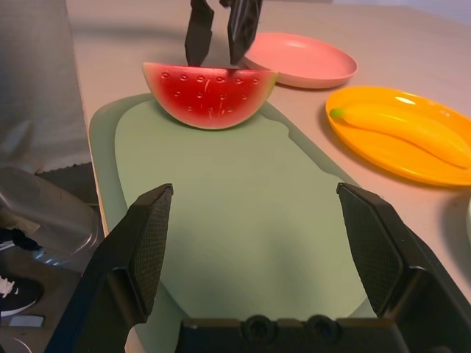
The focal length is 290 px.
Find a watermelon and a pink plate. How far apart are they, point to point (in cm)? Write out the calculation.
Watermelon: at (210, 98), depth ≈ 29.8 cm
Pink plate: at (306, 62), depth ≈ 46.9 cm
Gap in the image plane ≈ 17.8 cm
Depth gap = 46.9 - 29.8 = 17.1 cm
Distance = sqrt(gap in the image plane^2 + depth gap^2) = sqrt(17.8^2 + 17.1^2) = 24.7 cm
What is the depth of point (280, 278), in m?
0.201
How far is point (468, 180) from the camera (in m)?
0.284
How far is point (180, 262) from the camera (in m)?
0.203
